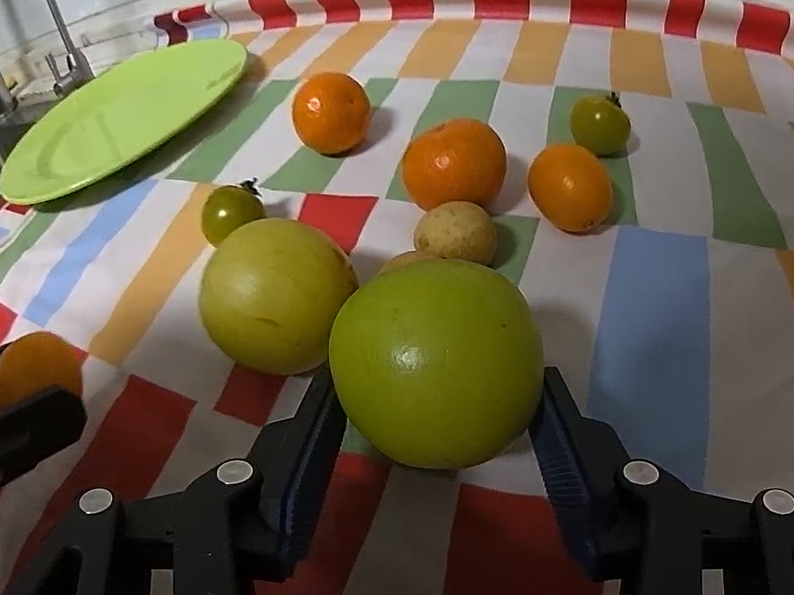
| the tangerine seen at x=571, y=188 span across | 4 cm |
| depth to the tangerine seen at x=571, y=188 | 17 cm |
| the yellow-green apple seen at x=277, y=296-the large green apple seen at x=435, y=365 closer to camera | the large green apple |
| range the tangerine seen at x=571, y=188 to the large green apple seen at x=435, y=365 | 11 cm |
